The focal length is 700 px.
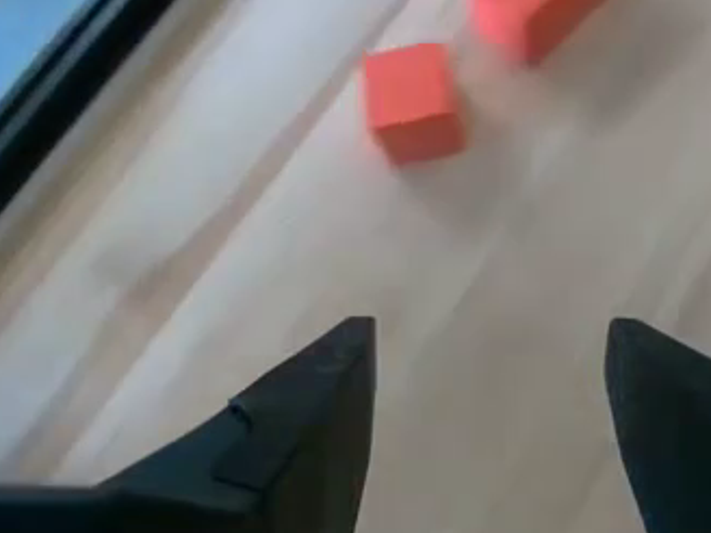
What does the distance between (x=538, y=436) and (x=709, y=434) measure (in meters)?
0.156

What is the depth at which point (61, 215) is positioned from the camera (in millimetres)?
304

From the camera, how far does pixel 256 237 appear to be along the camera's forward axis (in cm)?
27.5

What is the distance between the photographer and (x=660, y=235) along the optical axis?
0.228m

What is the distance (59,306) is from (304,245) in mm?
103

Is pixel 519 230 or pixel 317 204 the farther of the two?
pixel 317 204

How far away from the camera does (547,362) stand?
0.229 metres

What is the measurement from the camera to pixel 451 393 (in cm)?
23.6

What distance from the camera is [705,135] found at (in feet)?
0.759

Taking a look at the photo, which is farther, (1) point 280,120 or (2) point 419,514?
(1) point 280,120

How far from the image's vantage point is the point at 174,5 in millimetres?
319

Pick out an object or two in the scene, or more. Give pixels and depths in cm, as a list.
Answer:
- small red cube (412, 100): 23.5 cm

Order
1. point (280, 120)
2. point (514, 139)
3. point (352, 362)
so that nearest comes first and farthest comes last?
point (352, 362) < point (514, 139) < point (280, 120)

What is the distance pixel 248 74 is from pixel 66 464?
6.50 inches

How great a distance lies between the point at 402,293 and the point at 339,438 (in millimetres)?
172

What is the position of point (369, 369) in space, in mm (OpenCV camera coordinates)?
(2, 14, 95)

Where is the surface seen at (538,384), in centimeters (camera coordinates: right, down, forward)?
(6.1, 3.9, 22.8)

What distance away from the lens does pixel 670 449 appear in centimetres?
8.3
